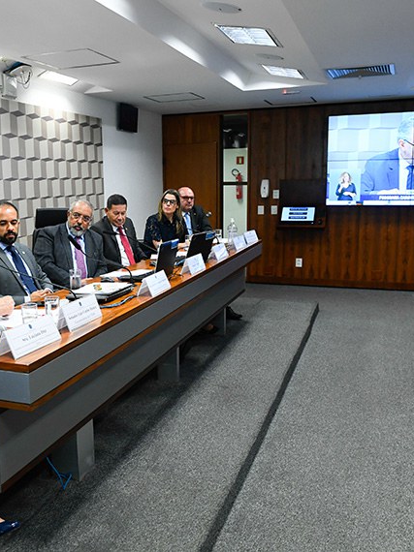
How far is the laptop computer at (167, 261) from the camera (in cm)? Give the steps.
Edge pixels: (176, 240), (169, 278)
Actual span: about 23.6 cm
Span in pixels = sqrt((176 - 169)^2 + (278 - 240)^2) = 39 px
Focal length: about 570 px
Distance = focal length * actual span / span in pixels = 570 * 23.6 / 39 = 344.9 cm
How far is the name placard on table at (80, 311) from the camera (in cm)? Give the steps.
Edge pixels: (58, 321), (101, 311)
Actual span: about 18.6 cm
Span in pixels = sqrt((101 - 58)^2 + (321 - 311)^2) = 44 px
Distance = focal length * actual span / span in pixels = 570 * 18.6 / 44 = 241.0 cm
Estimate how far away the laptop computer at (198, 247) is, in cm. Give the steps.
Edge pixels: (212, 231), (205, 262)
Actual span: about 22.7 cm
Span in pixels = sqrt((212 - 205)^2 + (262 - 231)^2) = 32 px
Distance = focal length * actual span / span in pixels = 570 * 22.7 / 32 = 404.3 cm
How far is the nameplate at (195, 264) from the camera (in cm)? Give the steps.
Edge pixels: (182, 268), (206, 268)
Actual span: about 16.0 cm
Span in pixels = 206 - 182 = 24 px
Distance = focal length * actual span / span in pixels = 570 * 16.0 / 24 = 380.0 cm
